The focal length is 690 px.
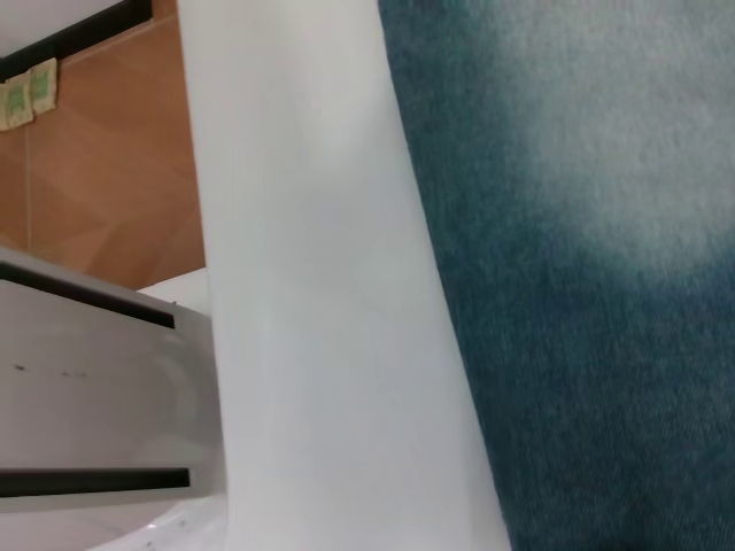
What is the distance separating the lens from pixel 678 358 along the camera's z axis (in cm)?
21.3

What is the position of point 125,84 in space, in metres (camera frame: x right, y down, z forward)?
(-0.469, -0.363, 1.320)

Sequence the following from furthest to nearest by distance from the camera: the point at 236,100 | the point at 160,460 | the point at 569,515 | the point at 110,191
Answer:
the point at 110,191, the point at 160,460, the point at 236,100, the point at 569,515

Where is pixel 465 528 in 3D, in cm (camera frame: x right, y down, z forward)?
(2.9, 8.0, 22.1)

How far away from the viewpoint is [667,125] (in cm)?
22.9

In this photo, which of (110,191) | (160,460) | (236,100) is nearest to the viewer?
(236,100)

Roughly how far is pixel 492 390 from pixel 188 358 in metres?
0.514

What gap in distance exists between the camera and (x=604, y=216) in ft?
0.753

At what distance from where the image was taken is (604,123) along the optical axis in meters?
0.236

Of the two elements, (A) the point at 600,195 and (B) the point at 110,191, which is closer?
(A) the point at 600,195

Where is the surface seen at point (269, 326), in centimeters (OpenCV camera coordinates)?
(-4.0, 1.9, 26.1)

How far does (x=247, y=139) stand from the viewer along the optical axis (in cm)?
28.4

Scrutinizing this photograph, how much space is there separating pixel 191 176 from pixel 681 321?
1.103 meters

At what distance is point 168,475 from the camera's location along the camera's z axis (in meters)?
0.612

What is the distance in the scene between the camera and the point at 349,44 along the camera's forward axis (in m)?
0.277

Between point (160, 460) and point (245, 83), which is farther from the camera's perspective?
point (160, 460)

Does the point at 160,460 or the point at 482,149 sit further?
the point at 160,460

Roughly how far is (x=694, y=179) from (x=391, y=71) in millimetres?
115

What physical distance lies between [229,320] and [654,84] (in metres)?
0.173

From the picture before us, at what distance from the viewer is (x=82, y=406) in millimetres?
528

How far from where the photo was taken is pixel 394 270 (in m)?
0.250

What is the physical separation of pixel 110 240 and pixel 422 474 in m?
1.137

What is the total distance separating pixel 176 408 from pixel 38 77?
1034 mm
